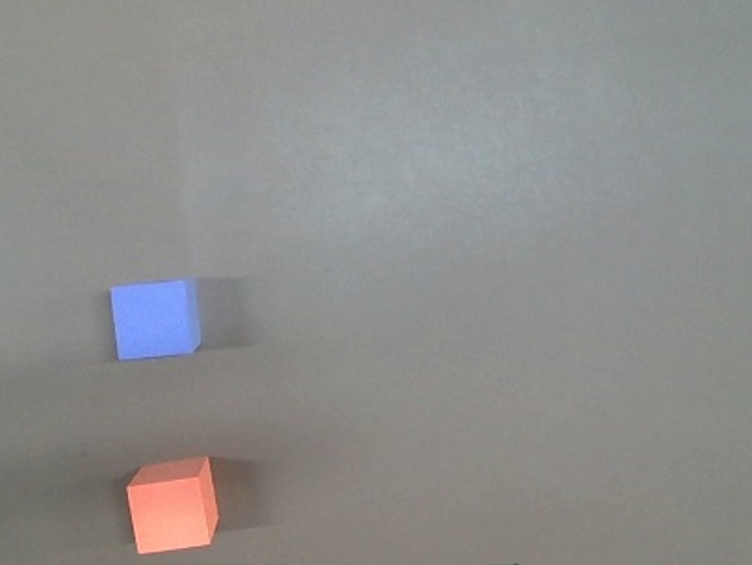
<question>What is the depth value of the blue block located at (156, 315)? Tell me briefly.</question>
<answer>The blue block located at (156, 315) is at a depth of 57.7 centimeters.</answer>
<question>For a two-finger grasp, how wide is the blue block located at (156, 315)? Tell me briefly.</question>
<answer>The width across the blue block located at (156, 315) works out to 6.5 centimeters.</answer>
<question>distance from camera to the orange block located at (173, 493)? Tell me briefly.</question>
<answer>The z-distance from the camera to the orange block located at (173, 493) is 60.1 centimeters.</answer>
